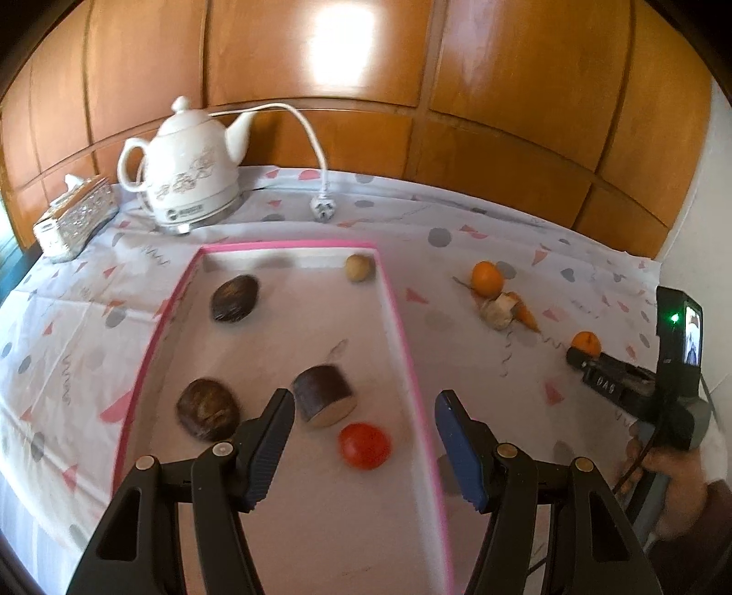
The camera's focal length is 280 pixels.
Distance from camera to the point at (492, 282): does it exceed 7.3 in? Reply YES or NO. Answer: YES.
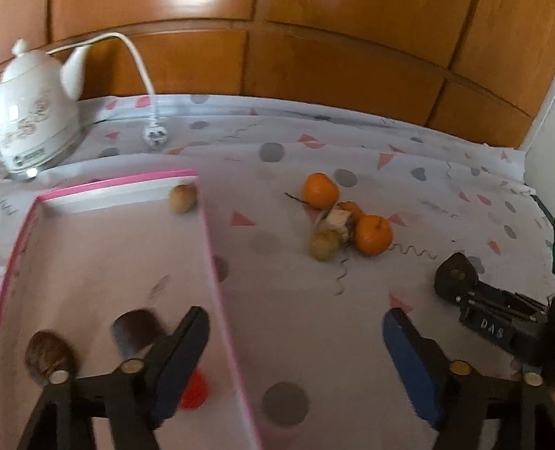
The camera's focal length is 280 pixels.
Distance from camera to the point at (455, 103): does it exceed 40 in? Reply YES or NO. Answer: NO.
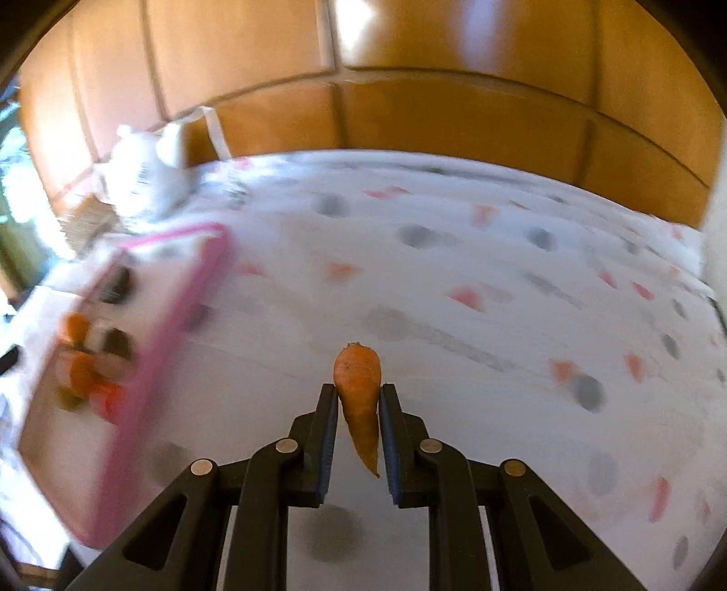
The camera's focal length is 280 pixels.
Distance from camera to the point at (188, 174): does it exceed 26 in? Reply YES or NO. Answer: NO.
